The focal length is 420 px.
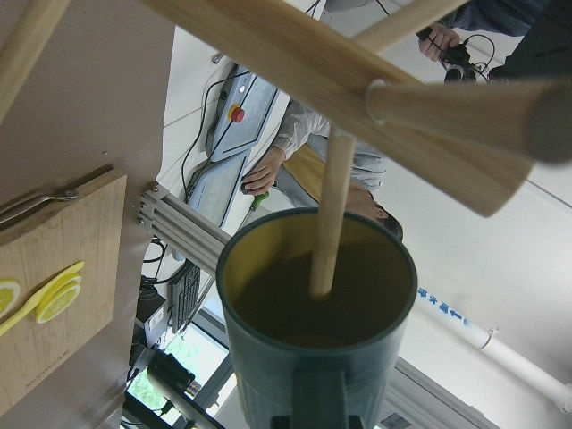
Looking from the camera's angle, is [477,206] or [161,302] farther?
[161,302]

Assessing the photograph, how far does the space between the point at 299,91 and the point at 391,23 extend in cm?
4.1

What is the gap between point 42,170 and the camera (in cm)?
37.3

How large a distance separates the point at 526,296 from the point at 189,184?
239.6cm

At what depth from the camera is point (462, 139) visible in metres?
0.088

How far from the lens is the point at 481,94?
0.263 feet

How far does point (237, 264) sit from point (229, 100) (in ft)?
2.224

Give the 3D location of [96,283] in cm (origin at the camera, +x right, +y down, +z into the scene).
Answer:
(-25.6, 9.0, 55.8)

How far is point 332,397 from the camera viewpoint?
0.422 ft

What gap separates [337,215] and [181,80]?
23.30 inches

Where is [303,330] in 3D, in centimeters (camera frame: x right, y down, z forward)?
(0.9, 6.2, 22.6)

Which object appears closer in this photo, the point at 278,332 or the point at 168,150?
the point at 278,332

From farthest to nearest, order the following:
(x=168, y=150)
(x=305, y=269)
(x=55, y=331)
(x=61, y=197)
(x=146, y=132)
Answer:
(x=168, y=150)
(x=55, y=331)
(x=146, y=132)
(x=61, y=197)
(x=305, y=269)

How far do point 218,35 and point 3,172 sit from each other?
0.288 m

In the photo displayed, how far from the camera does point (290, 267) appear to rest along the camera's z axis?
0.207m

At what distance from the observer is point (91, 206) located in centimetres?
44.1

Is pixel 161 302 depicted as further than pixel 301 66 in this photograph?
Yes

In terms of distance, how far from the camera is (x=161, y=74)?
44.1 centimetres

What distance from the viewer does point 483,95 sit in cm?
8.0

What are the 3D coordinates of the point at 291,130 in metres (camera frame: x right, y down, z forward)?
(0.017, -0.285, 1.360)

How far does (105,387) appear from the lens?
927 millimetres

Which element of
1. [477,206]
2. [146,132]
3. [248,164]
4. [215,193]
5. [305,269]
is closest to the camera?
[477,206]

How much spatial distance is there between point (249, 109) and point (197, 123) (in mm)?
155
